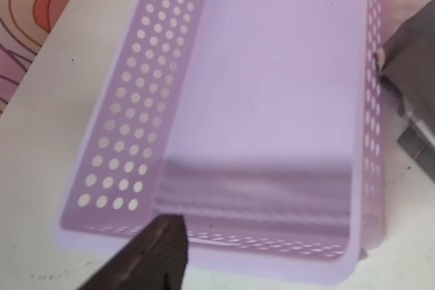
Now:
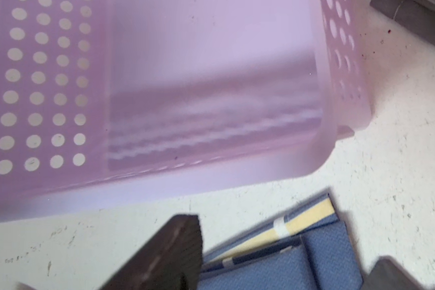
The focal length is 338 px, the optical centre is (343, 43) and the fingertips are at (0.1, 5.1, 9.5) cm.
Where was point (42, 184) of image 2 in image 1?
[104, 221]
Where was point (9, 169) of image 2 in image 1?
[86, 202]
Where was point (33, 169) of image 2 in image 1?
[101, 206]
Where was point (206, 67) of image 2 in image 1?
[253, 154]
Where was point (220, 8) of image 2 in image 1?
[274, 107]
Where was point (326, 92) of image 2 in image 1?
[356, 220]
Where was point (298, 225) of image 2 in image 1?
out of view
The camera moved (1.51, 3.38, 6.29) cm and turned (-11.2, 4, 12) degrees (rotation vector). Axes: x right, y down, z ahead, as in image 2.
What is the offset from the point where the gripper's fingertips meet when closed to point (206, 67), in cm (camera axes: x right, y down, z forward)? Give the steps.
In image 1: (253, 154)
Lens distortion: small
Corrected for the turn = (253, 154) rotated by (11.2, -4, -12) degrees = (250, 104)
Disparity in x = 250 − 206 = 44 px
Pixels from centre = 250 − 343 = -93 px
Depth = (focal length × move right − pixels from centre × move ahead) ÷ disparity = (338 × 1.51 − (-93) × 6.29) ÷ 44 = (510.38 − (-584.97)) ÷ 44 = 1095.35 ÷ 44 = 24.9 cm
Right of the camera = (x − centre x) × depth ÷ focal length = (206 − 343) × 24.9 ÷ 338 = -10.1 cm
Down from the camera = (y − centre y) × depth ÷ focal length = (67 − 43) × 24.9 ÷ 338 = 1.8 cm
From the fingertips = (right, down, depth) − fingertips = (-10.1, 1.8, 24.9) − (0.1, 5.1, 9.5) = (-10.2, -3.3, 15.4) cm
If I closed now, would that point be between the fingertips? no
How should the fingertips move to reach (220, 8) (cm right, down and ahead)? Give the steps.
In image 1: (274, 107)
Lens distortion: small, but non-square pixels can throw off triangulation
Estimated depth ≈ 26.5 cm
Right of the camera ≈ -9.6 cm
Down from the camera ≈ -2.6 cm
From the fingertips = (right, down, depth) − fingertips = (-9.6, -2.6, 26.5) − (0.1, 5.1, 9.5) = (-9.7, -7.7, 17.0) cm
If I closed now, would that point be between the fingertips? no
